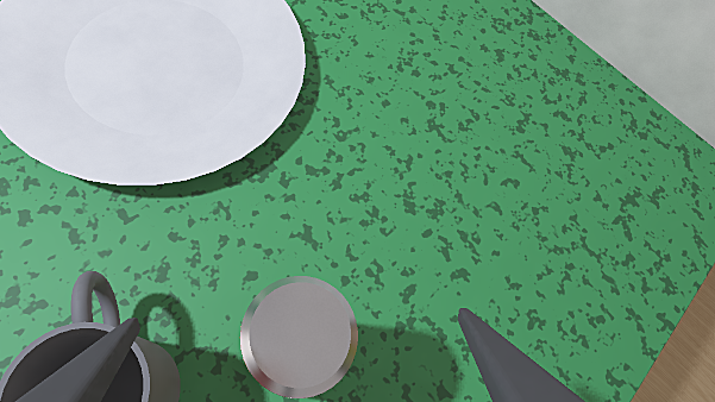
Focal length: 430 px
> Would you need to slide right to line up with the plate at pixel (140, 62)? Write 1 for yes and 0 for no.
0
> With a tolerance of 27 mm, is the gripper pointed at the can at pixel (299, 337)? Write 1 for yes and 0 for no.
0
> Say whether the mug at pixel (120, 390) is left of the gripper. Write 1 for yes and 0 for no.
1
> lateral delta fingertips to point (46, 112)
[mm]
left: 212 mm
